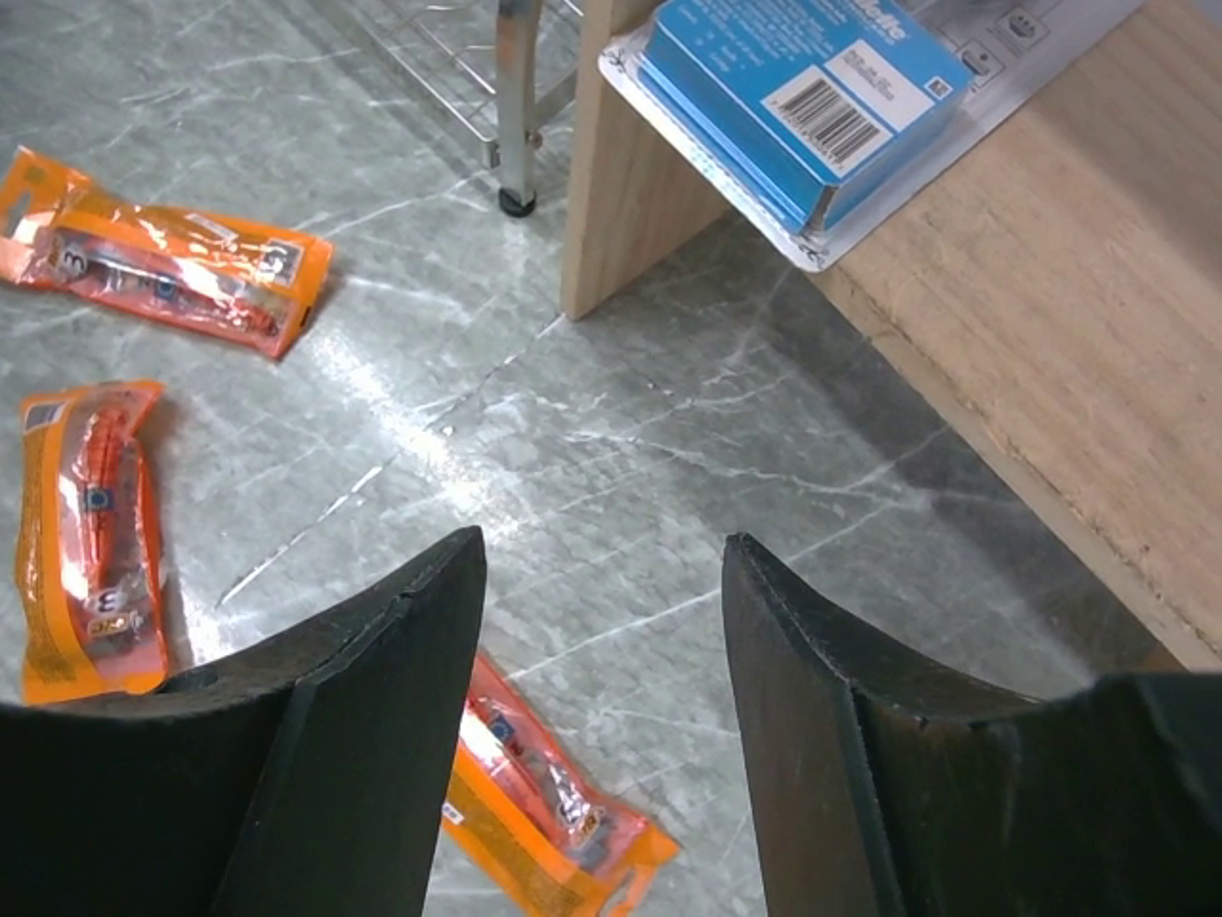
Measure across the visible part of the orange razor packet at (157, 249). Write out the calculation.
Actual span ≈ 6.2 cm
Opposite edges: (137, 314), (170, 208)
Apparent span = sqrt((170 - 137)^2 + (314 - 208)^2) = 111 px
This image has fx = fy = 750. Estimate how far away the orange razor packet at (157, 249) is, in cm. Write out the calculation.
Distance from the camera = focal length * actual span / apparent span = 750 * 6.2 / 111 = 41.9 cm
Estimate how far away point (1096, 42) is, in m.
0.27
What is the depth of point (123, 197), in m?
0.44
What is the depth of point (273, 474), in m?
0.41
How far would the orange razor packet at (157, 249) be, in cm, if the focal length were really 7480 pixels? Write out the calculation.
Distance from the camera = focal length * actual span / apparent span = 7480 * 6.2 / 111 = 417.8 cm
